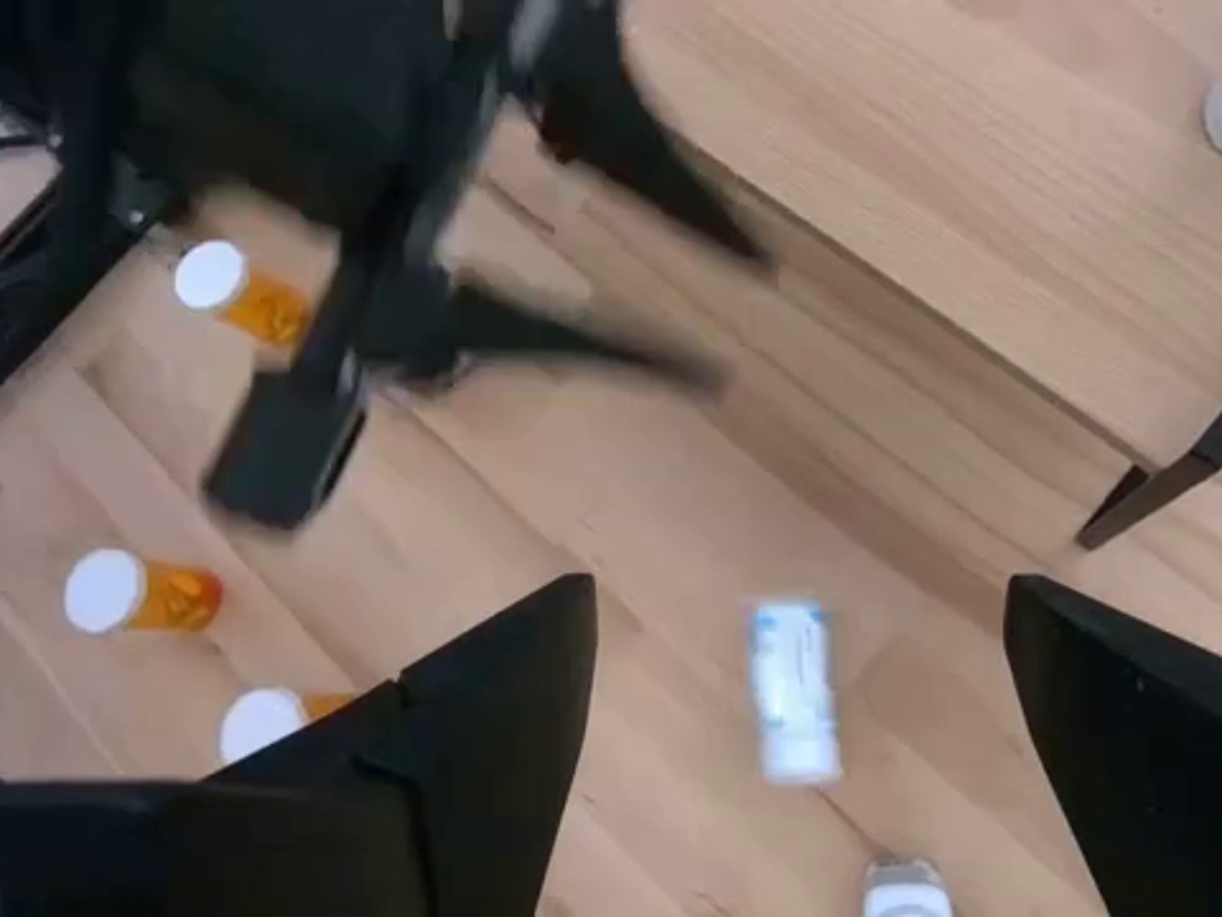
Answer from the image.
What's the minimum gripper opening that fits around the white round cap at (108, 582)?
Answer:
Roughly 4.6 cm.
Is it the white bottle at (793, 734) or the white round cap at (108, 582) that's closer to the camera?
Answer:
The white bottle.
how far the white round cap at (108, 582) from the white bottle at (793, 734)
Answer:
Roughly 37.9 cm.
